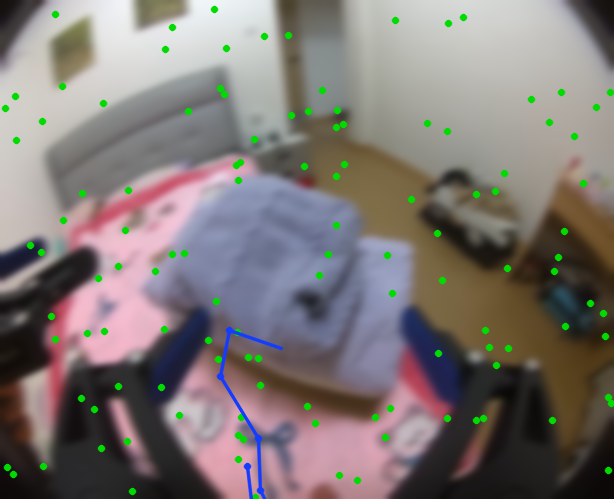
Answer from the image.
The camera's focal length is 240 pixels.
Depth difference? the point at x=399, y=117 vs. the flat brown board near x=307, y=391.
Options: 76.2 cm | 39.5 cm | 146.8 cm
146.8 cm

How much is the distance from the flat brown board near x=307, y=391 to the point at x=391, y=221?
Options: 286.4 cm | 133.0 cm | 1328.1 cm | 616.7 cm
133.0 cm

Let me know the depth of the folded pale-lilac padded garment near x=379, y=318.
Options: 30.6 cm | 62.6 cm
30.6 cm

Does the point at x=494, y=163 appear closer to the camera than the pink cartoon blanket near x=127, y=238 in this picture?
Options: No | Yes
No

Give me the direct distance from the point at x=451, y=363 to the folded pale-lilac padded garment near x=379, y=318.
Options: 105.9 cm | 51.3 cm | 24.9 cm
24.9 cm

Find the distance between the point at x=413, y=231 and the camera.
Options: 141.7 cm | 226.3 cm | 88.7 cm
141.7 cm

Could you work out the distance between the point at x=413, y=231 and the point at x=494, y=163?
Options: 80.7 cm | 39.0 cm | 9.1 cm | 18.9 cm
80.7 cm

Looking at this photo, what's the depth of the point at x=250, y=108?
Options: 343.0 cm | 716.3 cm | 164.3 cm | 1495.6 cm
164.3 cm

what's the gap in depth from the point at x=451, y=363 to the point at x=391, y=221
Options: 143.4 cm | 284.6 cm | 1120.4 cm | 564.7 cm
143.4 cm

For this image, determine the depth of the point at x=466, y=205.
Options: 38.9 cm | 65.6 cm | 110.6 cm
110.6 cm

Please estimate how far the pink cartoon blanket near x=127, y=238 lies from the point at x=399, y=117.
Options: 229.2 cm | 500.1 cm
229.2 cm

